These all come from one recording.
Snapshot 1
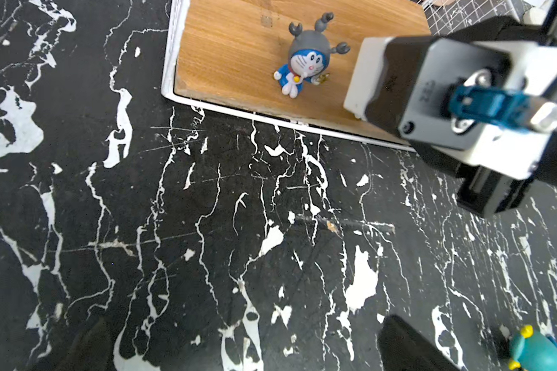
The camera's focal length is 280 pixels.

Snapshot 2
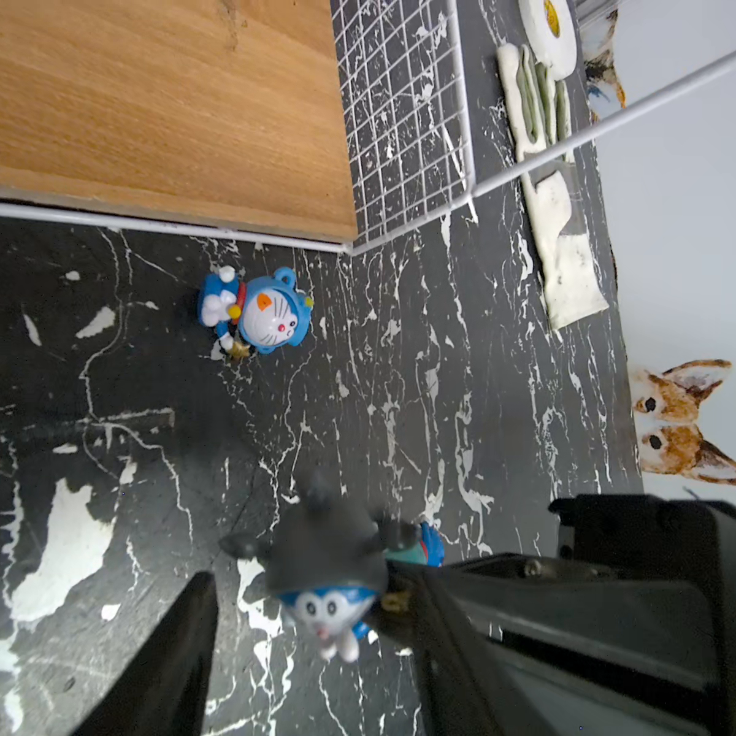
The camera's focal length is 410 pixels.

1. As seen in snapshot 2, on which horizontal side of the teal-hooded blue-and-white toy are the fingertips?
Right
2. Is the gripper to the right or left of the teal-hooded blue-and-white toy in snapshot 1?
Left
